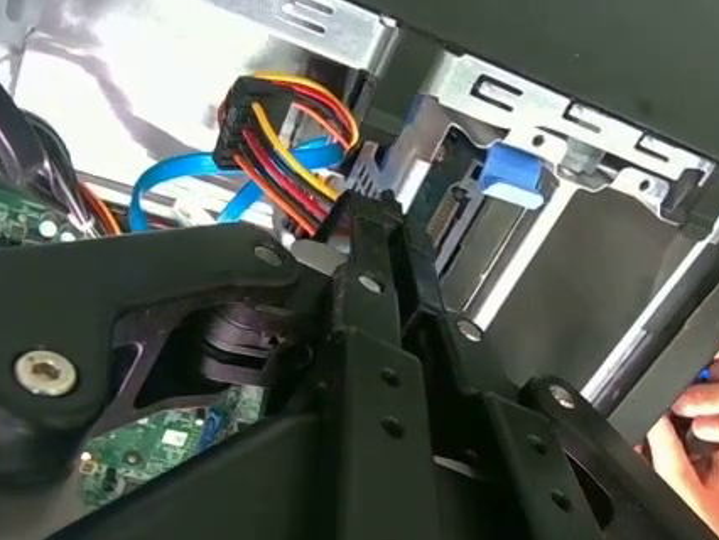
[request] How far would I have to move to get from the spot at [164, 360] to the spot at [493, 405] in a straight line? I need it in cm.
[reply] Roughly 5 centimetres.
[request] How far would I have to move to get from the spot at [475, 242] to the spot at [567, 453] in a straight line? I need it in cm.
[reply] Roughly 9 centimetres.
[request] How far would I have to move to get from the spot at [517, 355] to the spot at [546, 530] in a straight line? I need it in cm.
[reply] Roughly 21 centimetres.
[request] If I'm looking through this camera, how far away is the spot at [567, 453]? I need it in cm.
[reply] I'd estimate 11 centimetres.
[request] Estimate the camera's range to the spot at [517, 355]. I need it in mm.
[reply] 281 millimetres from the camera.
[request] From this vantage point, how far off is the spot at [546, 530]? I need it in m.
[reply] The camera is 0.08 metres from the spot at [546, 530].
